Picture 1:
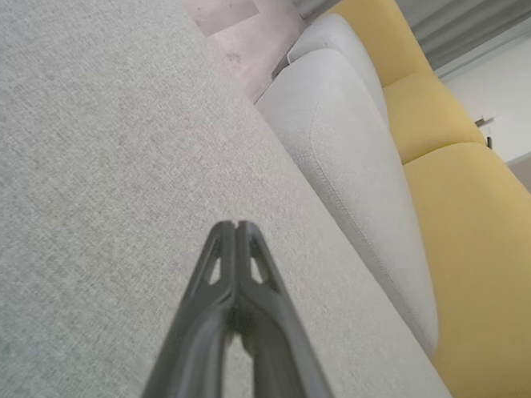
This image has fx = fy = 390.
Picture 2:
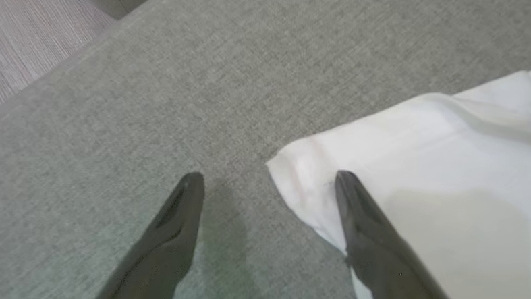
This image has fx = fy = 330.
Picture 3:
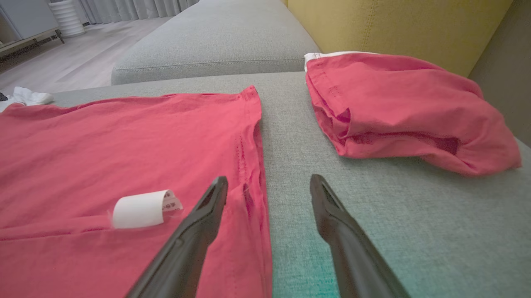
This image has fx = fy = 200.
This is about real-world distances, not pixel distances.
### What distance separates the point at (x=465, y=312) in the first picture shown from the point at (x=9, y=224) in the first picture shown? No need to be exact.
Approximately 99cm

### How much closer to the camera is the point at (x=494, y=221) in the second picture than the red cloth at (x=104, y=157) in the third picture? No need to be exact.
6cm

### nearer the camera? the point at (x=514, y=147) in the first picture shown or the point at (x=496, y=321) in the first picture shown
The point at (x=496, y=321) in the first picture shown

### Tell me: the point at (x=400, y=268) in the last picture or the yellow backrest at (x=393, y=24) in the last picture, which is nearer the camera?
The point at (x=400, y=268) in the last picture

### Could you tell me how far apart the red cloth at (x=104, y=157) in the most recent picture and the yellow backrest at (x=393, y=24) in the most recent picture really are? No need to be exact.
Approximately 50cm

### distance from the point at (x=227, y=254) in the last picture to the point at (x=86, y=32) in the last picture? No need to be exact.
Approximately 370cm

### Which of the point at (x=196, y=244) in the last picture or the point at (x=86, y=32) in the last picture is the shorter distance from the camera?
The point at (x=196, y=244) in the last picture

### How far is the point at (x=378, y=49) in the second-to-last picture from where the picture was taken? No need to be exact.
Approximately 12cm

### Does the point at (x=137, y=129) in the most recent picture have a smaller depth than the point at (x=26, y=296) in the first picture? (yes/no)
No

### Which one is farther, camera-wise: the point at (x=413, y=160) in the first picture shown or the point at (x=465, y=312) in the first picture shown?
The point at (x=413, y=160) in the first picture shown

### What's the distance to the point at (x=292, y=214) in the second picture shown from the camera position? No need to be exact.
Approximately 11cm

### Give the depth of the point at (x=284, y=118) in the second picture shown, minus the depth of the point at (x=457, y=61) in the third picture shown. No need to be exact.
-30cm

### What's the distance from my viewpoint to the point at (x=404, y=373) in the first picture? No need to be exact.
Approximately 38cm

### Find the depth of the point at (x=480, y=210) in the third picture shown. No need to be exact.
Approximately 13cm

